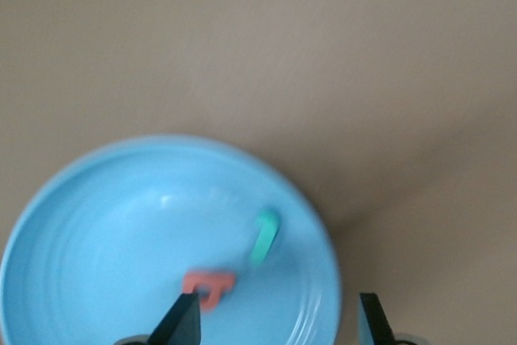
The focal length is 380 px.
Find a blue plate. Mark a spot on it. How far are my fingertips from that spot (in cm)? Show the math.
Where the fingertips would meet: pixel (278, 309), depth: about 16.4 cm
Blue plate: pixel (93, 249), depth: about 23.5 cm
Ahead = object depth - fingertip depth = 23.5 - 16.4 = 7.1 cm
Right of the fingertips: about -12.0 cm
Down from the fingertips: about -1.0 cm
Distance = sqrt(ahead^2 + right^2 + down^2) = sqrt(7.1^2 + (-12.0)^2 + (-1.0)^2) = 14.0 cm
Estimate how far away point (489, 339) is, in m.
0.27
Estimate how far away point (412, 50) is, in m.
0.24
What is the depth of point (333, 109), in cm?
24.3
